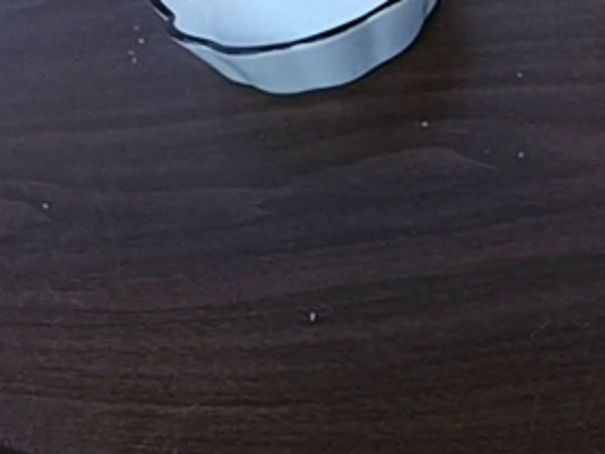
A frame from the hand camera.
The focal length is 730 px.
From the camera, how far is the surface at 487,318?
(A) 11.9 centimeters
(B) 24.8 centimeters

B

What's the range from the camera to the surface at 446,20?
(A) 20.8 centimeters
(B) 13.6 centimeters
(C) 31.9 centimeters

C

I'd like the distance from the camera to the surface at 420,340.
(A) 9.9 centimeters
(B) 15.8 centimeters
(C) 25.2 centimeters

C

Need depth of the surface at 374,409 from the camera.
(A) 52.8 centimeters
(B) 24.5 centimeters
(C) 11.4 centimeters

B

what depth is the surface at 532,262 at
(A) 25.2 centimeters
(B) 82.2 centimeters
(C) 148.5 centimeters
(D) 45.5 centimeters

A

